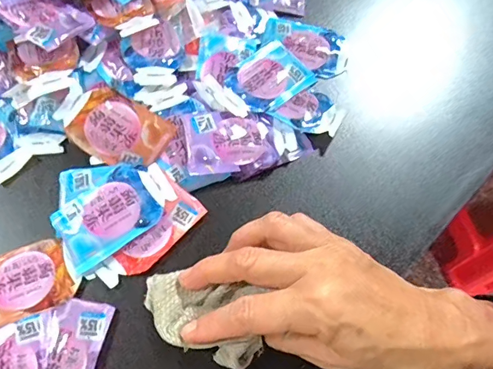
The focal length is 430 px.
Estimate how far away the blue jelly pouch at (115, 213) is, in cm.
28.7
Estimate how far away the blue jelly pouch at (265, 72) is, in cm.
32.8
